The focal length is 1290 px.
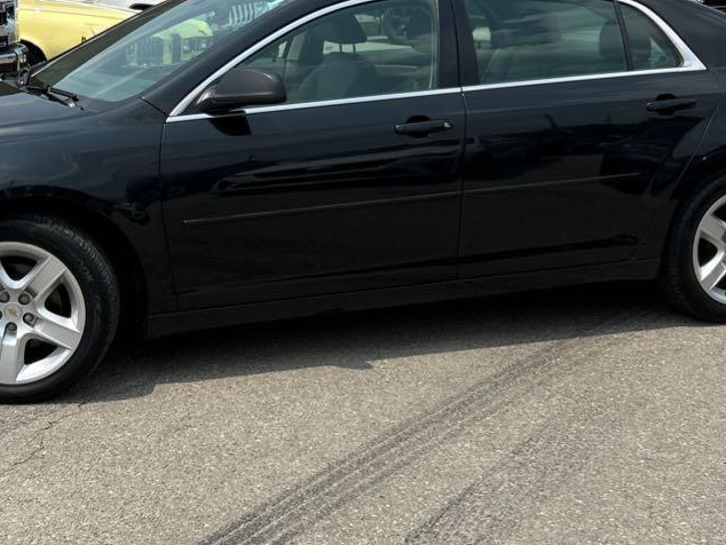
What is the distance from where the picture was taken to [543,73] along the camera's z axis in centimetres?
530

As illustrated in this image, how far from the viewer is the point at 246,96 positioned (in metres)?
4.58

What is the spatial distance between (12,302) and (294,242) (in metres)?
1.05

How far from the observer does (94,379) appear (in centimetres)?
484

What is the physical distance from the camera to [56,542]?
11.7 ft

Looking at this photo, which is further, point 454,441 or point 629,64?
point 629,64

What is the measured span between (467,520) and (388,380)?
120cm

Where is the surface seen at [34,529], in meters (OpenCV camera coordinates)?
(-0.92, 0.72, 3.63)

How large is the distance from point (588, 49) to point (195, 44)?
165 cm

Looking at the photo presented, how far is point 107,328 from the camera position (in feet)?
15.0

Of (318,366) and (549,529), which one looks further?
(318,366)

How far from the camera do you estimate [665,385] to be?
4.89 m

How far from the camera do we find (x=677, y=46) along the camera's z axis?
556 cm

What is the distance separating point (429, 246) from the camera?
5055mm

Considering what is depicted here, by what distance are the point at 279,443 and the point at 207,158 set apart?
1.08 m

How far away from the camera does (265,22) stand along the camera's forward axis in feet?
16.1

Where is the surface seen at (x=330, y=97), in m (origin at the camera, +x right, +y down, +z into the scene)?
(-0.12, -0.67, 4.92)

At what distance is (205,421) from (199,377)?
18.3 inches

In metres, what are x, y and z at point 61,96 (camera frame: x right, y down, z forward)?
(-1.19, -0.69, 5.00)

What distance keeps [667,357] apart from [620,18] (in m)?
1.44

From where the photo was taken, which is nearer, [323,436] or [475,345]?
[323,436]
